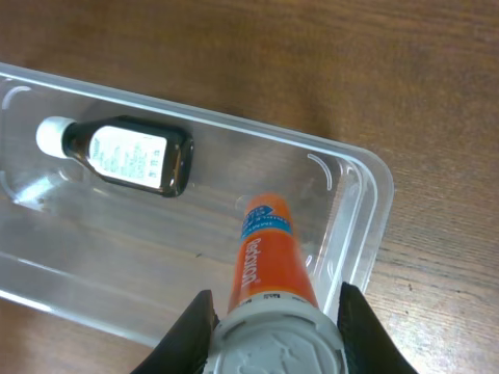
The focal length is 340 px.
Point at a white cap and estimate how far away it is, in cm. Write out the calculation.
Position in the image: (53, 126)
Edges: (49, 154), (58, 117)
Apparent size = √((58 − 49)² + (154 − 117)²) = 38 px
Physical size ≈ 2.9 cm
Depth = focal length × physical size ÷ apparent size = 340 × 2.9 ÷ 38 = 25.9 cm
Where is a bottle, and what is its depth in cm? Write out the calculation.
Position in the image: (133, 150)
Edges: (106, 180), (122, 117)
Apparent size = √((122 − 106)² + (180 − 117)²) = 65 px
Physical size ≈ 4.8 cm
Depth = focal length × physical size ÷ apparent size = 340 × 4.8 ÷ 65 = 25.1 cm
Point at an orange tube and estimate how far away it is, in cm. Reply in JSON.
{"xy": [270, 271], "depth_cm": 9.5}
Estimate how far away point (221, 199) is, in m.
0.272
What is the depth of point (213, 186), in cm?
27.1
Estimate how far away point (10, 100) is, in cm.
28.7
